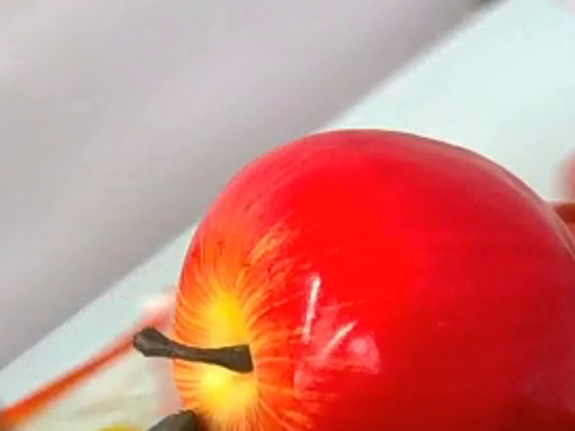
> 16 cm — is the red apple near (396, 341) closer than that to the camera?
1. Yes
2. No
1
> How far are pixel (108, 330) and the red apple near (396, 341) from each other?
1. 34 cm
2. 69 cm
2
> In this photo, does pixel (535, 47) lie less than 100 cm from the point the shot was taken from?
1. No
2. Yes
2
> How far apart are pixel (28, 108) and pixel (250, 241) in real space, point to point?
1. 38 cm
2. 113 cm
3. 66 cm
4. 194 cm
3
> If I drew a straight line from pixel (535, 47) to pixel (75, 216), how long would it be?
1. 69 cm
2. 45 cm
2
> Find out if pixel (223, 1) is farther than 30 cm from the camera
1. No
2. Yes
2
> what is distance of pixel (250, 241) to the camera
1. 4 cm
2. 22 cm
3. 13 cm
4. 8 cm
3
